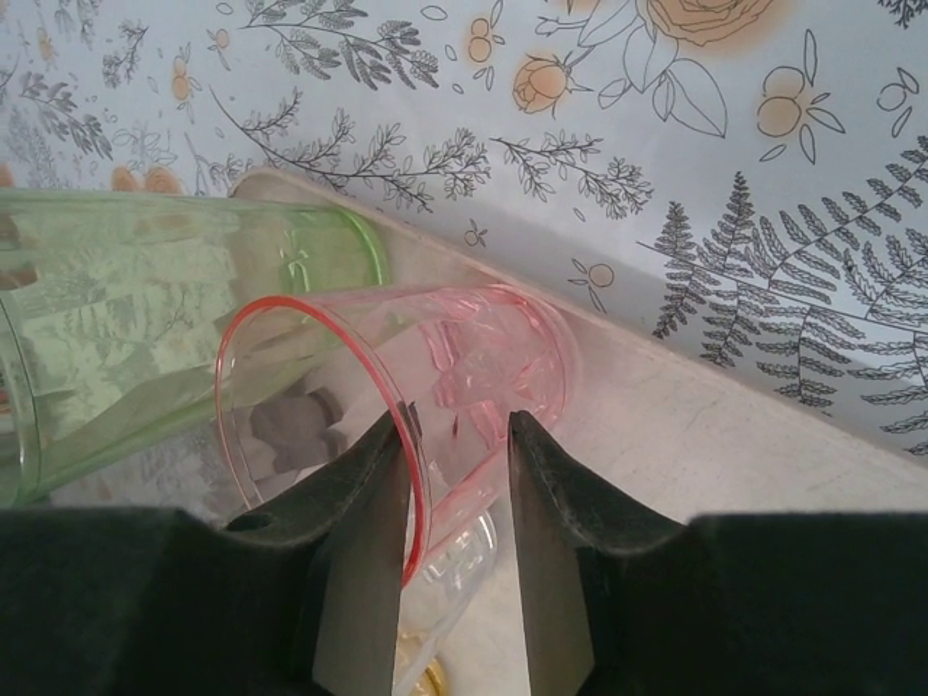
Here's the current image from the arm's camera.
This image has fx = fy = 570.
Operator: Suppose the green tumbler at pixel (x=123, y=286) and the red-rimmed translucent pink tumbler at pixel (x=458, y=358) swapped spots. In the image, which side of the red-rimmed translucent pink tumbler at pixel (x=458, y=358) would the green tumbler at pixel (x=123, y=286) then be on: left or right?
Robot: Right.
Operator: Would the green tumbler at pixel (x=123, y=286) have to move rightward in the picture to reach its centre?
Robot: Yes.
